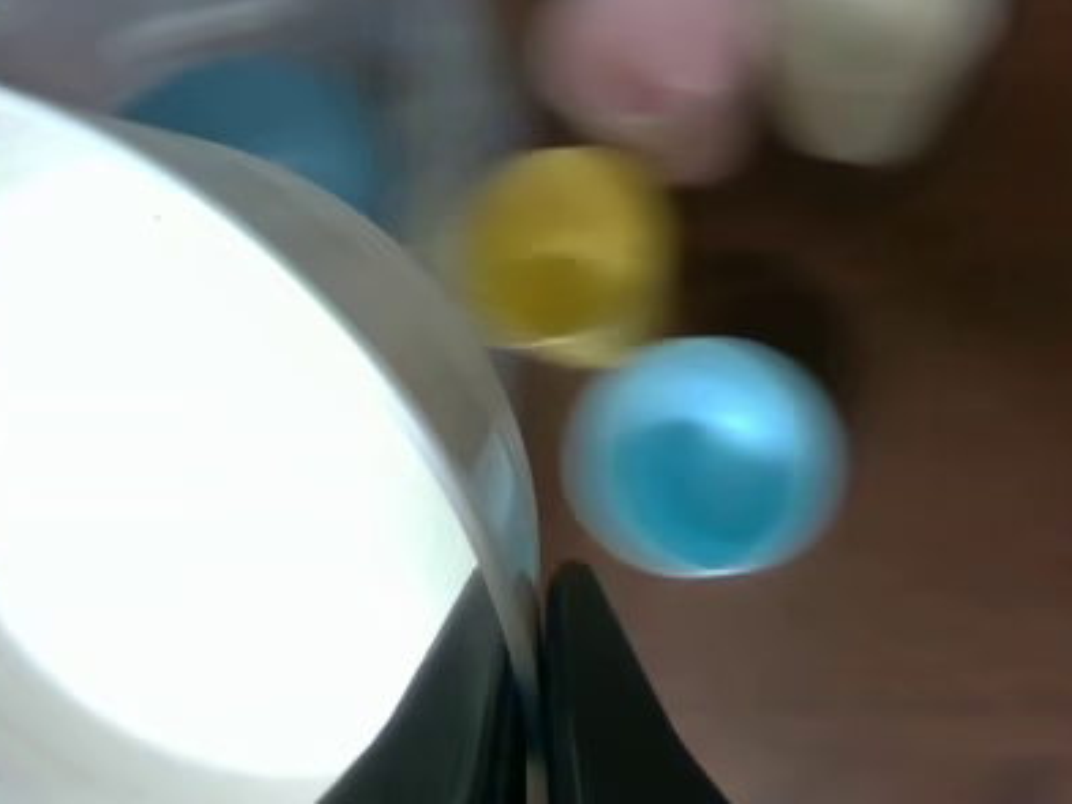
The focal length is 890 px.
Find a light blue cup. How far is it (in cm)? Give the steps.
Pixel: (705, 453)
Edge pixels: (705, 339), (705, 576)
Span in the image = 576 - 339 = 237 px
Real span: about 7.8 cm
Distance from the camera = focal length * real span / span in the image = 890 * 7.8 / 237 = 29.3 cm
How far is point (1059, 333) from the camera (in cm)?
34.2
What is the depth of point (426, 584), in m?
0.121
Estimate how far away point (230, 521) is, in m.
0.129
